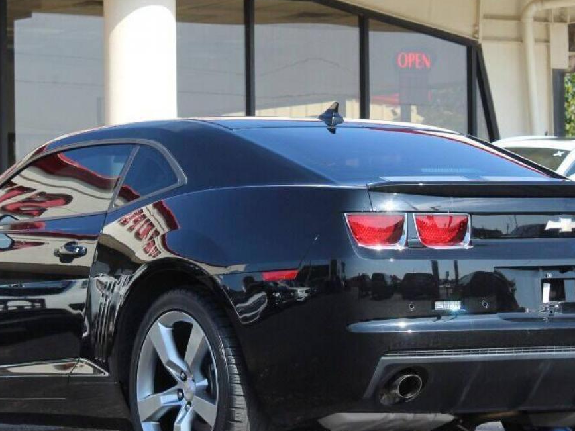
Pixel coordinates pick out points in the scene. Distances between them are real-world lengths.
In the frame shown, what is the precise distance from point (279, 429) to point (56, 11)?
14.1 meters

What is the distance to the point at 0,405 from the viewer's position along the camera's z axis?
277 inches

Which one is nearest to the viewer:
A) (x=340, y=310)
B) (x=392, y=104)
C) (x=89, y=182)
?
(x=340, y=310)

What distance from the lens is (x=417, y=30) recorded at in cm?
2276

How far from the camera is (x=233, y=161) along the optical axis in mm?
6390

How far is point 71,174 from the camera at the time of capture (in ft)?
23.4

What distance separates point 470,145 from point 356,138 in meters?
0.67

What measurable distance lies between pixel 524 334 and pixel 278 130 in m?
1.45

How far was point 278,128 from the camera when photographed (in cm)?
682

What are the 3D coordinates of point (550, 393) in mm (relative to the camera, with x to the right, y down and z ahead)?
(925, 628, 6034)

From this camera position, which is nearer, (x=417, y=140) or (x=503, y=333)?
(x=503, y=333)

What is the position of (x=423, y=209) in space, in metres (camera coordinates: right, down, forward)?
(0.46, -0.02, 5.82)

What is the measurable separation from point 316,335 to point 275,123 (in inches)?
56.1

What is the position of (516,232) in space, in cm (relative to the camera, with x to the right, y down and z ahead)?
(80, 6, 596)

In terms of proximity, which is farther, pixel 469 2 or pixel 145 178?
pixel 469 2

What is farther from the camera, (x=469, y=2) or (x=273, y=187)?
(x=469, y=2)

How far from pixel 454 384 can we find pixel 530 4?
1862 centimetres

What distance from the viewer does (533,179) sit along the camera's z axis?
639 cm

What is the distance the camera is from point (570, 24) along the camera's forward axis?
86.6 feet

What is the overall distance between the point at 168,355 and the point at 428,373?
1.00m

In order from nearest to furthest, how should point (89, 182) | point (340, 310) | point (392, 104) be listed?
point (340, 310) < point (89, 182) < point (392, 104)

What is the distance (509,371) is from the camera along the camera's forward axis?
5874mm

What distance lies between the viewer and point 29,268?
271 inches
